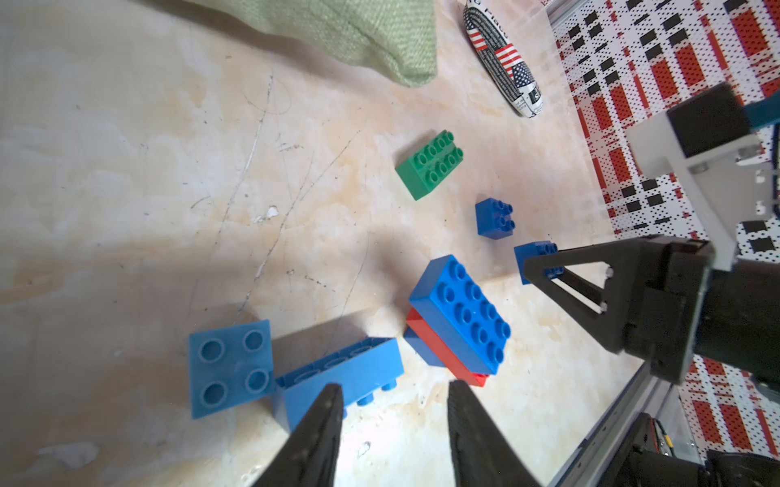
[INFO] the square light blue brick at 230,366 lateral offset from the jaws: left 7.1 centimetres
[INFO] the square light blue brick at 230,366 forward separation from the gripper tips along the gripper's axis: 2.1 centimetres
